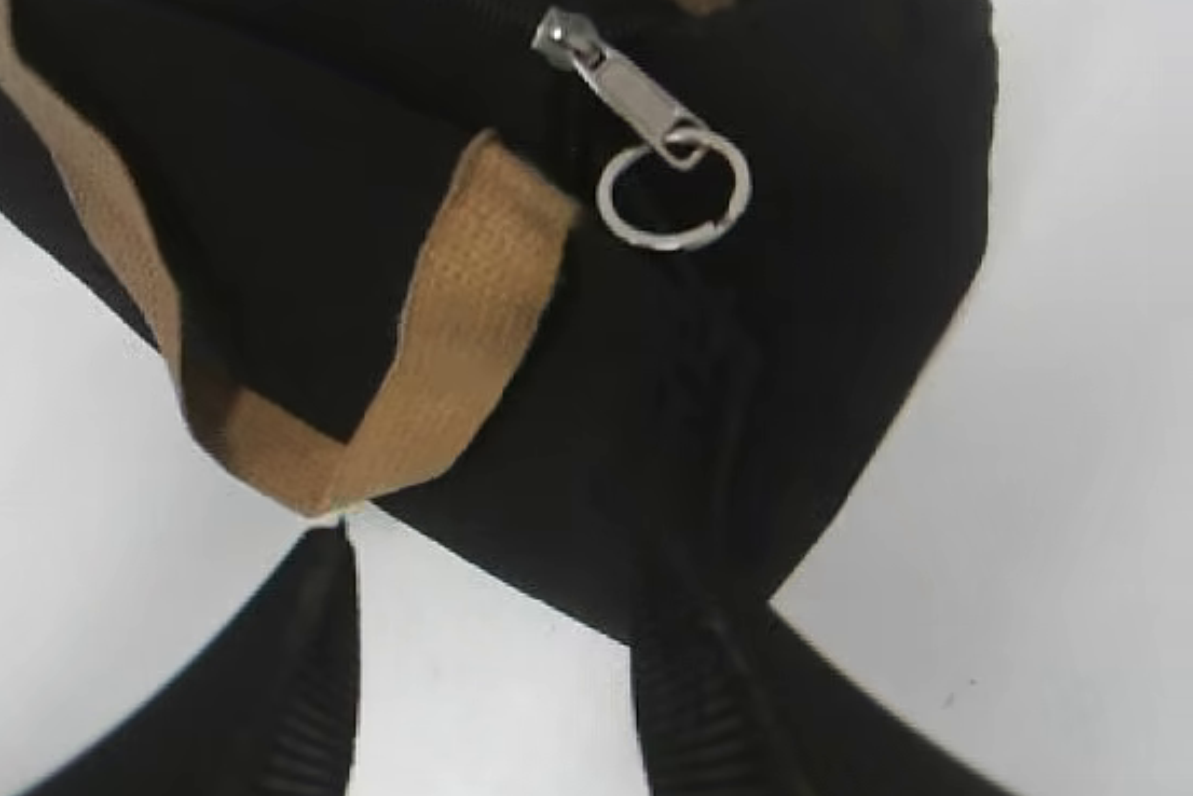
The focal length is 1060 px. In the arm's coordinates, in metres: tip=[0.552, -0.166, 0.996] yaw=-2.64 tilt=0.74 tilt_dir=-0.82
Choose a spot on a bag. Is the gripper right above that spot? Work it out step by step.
Bag: at (553, 234)
Where the gripper would land: (641, 666)
Offset right in the picture ≈ 0.001 m
Offset up in the picture ≈ 0.067 m
Picture right, in the arm's axes = (cos(yaw), sin(yaw)) = (cos(-2.64), sin(-2.64)) = (-0.877, -0.481)
Picture up, in the arm's axes = (-sin(yaw), cos(yaw)) = (0.481, -0.877)
Move = offset right × picture right + offset up × picture up = 0.001 × (-0.877, -0.481) + 0.067 × (0.481, -0.877) = (0.031, -0.059) m
Goal = tip + move = (0.552, -0.166) + (0.031, -0.059) = (0.583, -0.225) m
Length of the move = √(0.031² + (-0.059)²) = 0.067 m
Lined up (within 0.02 m)? 0.067 ≥ 0.02, so no
